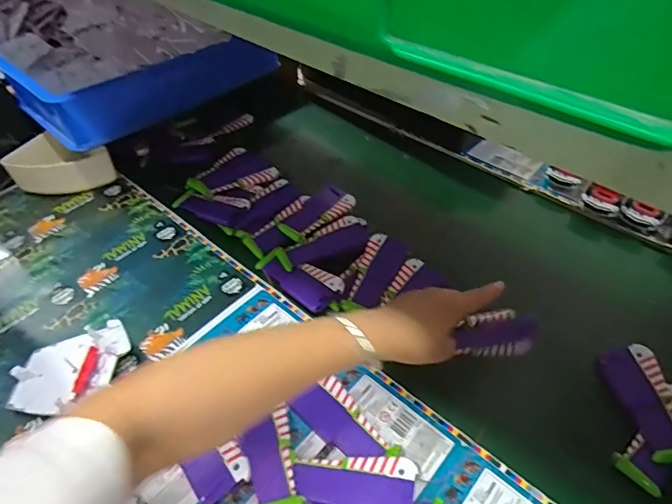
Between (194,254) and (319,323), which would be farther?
(194,254)

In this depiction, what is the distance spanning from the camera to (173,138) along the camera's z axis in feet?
2.470

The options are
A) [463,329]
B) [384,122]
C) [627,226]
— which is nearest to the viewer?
[463,329]

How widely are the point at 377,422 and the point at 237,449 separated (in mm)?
133

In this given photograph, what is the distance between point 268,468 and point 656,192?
35.0 centimetres

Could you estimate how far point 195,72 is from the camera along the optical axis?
2.101 feet

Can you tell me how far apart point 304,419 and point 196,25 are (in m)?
0.531

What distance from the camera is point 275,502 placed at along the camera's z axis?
1.220 feet

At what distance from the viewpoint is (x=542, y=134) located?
0.224m

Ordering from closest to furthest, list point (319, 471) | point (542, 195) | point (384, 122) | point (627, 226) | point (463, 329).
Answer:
point (319, 471) < point (463, 329) < point (627, 226) < point (542, 195) < point (384, 122)

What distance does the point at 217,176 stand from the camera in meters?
0.715

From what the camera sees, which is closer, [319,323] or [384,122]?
[319,323]

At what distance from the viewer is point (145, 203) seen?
661mm

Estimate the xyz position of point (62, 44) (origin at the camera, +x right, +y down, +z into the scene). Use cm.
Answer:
(-42.6, -32.2, 70.8)

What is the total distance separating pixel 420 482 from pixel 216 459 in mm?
182

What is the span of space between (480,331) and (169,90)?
0.510 m

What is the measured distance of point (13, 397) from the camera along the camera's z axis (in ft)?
1.484

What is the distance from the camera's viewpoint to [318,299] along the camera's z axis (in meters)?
0.529

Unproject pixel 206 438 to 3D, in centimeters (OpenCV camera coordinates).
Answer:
(-9.1, 13.1, 31.9)

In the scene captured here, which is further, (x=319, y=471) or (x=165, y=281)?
(x=165, y=281)

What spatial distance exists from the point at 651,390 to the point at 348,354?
0.324 meters

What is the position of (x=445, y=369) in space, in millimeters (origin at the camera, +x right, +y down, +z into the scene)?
(118, 126, 486)

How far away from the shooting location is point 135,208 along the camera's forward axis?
0.654 m
